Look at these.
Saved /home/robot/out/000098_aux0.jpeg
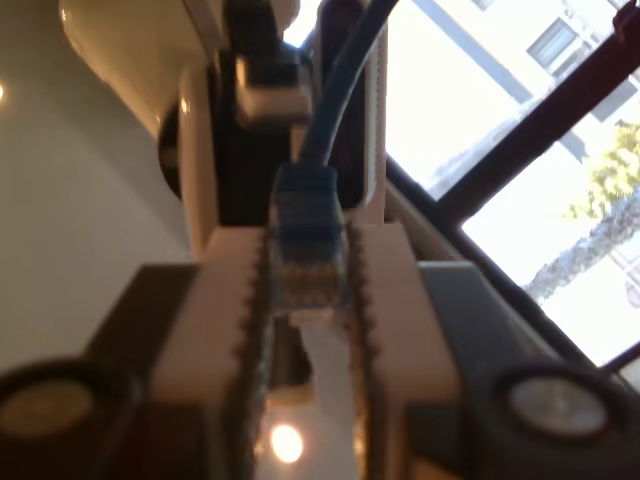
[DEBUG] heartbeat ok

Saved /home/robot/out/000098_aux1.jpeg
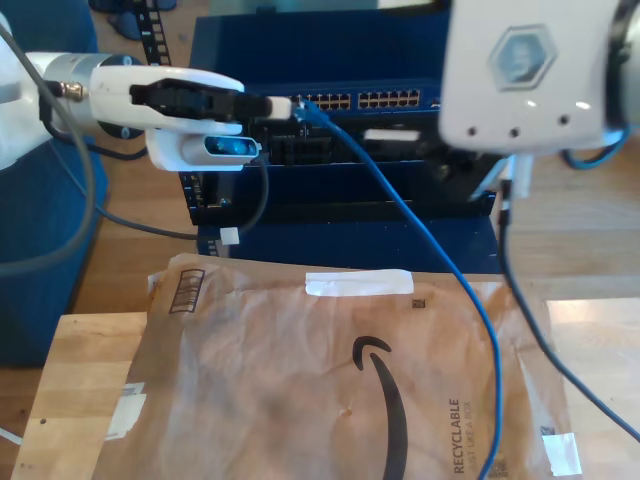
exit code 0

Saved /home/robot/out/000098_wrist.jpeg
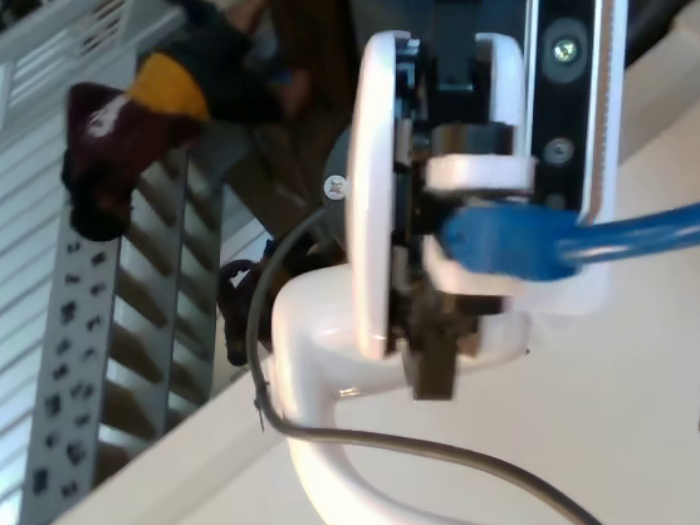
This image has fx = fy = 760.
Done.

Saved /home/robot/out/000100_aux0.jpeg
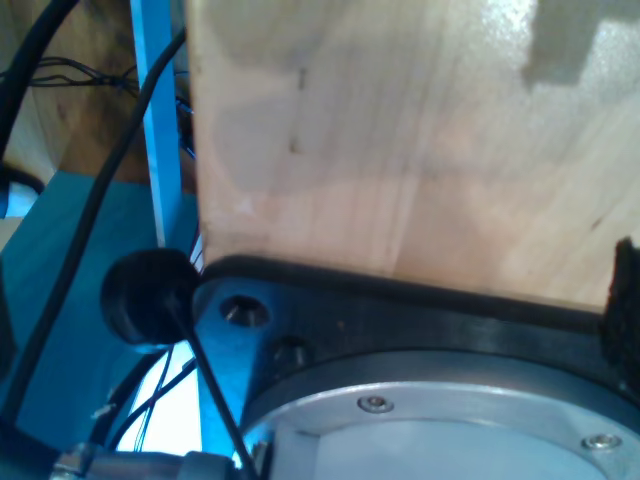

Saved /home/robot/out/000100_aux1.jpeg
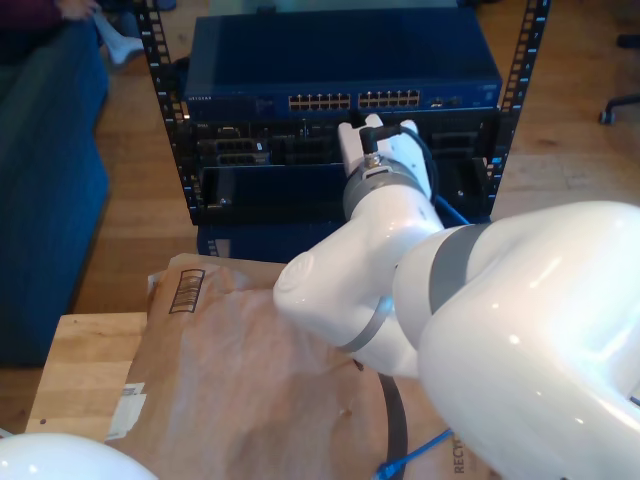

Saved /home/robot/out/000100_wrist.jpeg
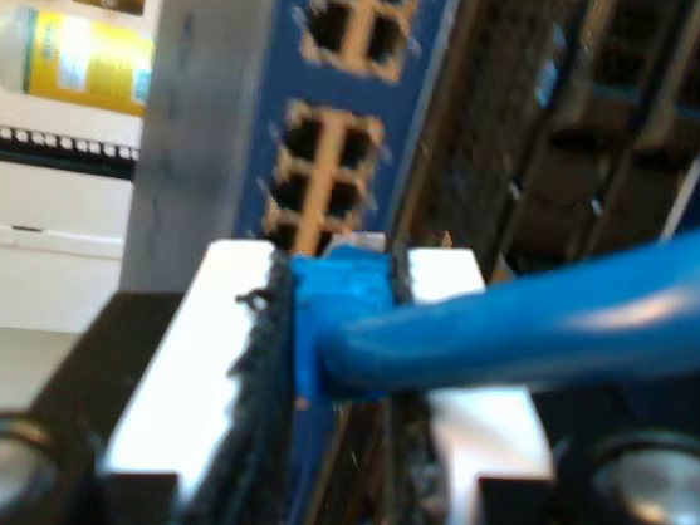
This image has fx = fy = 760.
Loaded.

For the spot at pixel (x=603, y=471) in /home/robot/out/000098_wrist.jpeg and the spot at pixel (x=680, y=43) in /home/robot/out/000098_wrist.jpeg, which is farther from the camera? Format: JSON {"estimate": "spot at pixel (x=680, y=43) in /home/robot/out/000098_wrist.jpeg"}
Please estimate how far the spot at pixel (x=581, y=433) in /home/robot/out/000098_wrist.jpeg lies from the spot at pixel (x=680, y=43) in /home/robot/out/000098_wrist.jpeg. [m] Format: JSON {"estimate_m": 1.14}
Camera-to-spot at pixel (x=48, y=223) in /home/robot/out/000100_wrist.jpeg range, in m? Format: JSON {"estimate_m": 2.70}
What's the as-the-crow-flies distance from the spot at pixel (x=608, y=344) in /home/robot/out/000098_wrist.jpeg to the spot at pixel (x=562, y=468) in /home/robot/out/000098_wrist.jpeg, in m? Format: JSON {"estimate_m": 0.29}
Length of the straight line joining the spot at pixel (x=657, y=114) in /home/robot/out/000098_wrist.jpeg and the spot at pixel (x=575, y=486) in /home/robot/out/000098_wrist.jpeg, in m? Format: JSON {"estimate_m": 1.02}
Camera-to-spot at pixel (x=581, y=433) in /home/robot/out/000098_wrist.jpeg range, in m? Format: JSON {"estimate_m": 1.64}
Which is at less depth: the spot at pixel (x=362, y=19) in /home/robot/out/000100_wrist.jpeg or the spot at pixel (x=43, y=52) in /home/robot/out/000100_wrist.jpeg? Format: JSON {"estimate": "spot at pixel (x=362, y=19) in /home/robot/out/000100_wrist.jpeg"}
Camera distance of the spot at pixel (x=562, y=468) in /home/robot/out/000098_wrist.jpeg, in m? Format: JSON {"estimate_m": 1.62}
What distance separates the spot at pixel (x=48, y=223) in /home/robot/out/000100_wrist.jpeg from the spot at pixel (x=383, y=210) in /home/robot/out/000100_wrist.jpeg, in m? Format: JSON {"estimate_m": 2.71}
